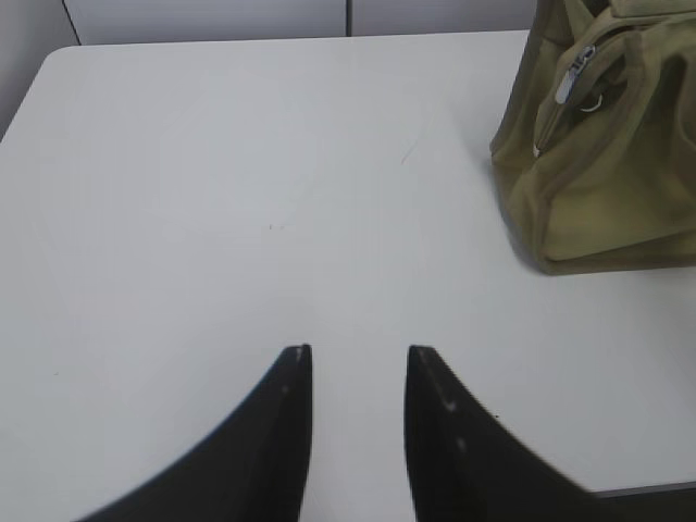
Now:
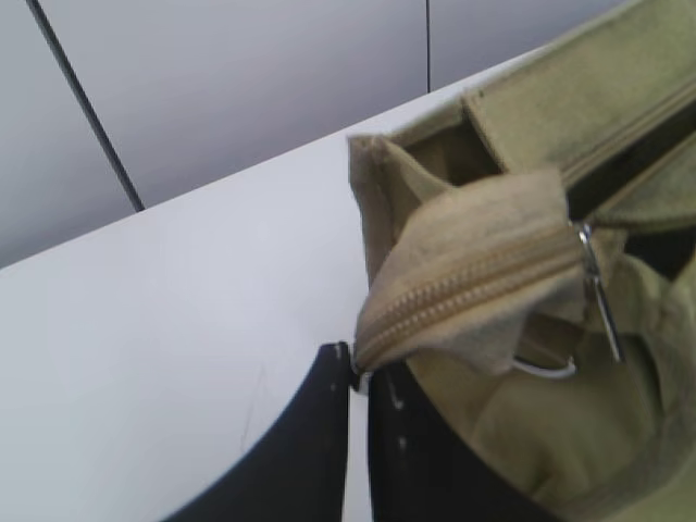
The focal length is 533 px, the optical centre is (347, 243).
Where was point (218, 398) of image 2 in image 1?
[387, 126]
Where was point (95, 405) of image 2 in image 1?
[318, 108]
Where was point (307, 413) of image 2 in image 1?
on the gripper
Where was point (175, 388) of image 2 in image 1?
[364, 115]
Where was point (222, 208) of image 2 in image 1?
[415, 39]
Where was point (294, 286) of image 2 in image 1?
[448, 92]
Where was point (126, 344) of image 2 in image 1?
[341, 87]
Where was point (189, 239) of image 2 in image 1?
[390, 49]
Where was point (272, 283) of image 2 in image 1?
[435, 86]
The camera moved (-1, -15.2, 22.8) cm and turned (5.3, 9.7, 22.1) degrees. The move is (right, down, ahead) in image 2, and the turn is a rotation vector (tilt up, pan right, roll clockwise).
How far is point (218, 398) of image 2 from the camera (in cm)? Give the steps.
Same point in image 1: (387, 126)
Lens distortion: small
Corrected for the turn = (387, 126) rotated by (-5.3, -9.7, -22.1) degrees = (261, 186)
Shift in y = 186 - 398 = -212 px
Pixels from centre = 186 - 243 = -57 px
Depth = (focal length × move down - pixels from centre × move ahead) / shift = (533 × (-15.2) - (-57) × 22.8) / (-212) = (-8101.6 - (-1299.6)) / (-212) = -6802 / (-212) = 32.1 cm
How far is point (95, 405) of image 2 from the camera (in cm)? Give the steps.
Same point in image 1: (318, 108)
Lens distortion: small
Corrected for the turn = (318, 108) rotated by (-5.3, -9.7, -22.1) degrees = (189, 193)
Shift in y = 193 - 405 = -212 px
Pixels from centre = 193 - 243 = -50 px
Depth = (focal length × move down - pixels from centre × move ahead) / shift = (533 × (-15.2) - (-50) × 22.8) / (-212) = (-8101.6 - (-1140)) / (-212) = -6961.6 / (-212) = 32.8 cm
